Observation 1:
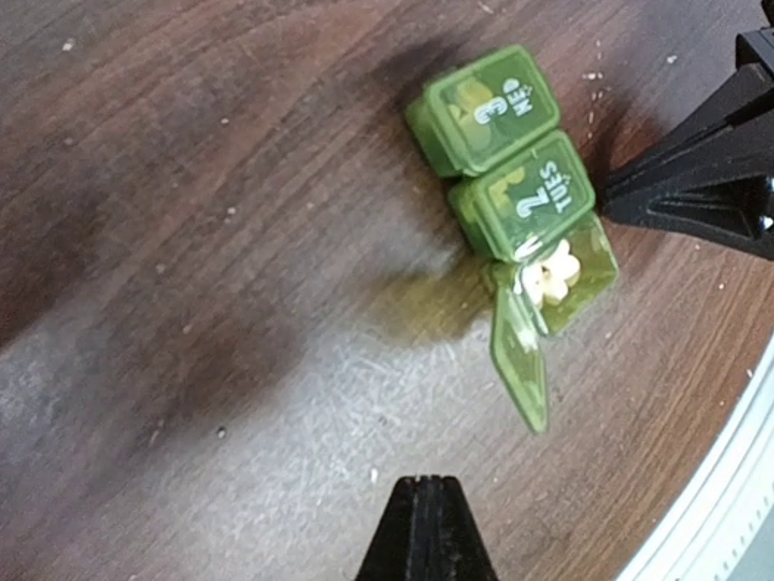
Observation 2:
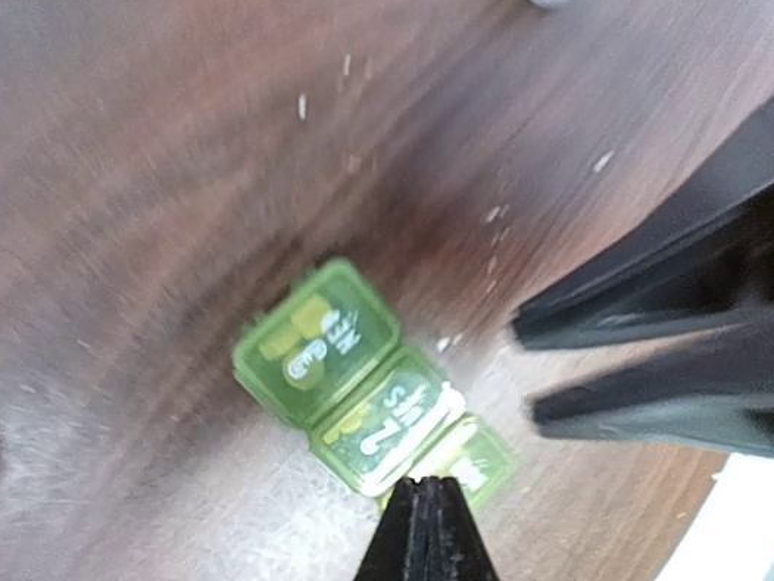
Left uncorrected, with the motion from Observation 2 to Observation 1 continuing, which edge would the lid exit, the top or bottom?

Top

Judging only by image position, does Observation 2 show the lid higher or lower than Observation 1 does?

Lower

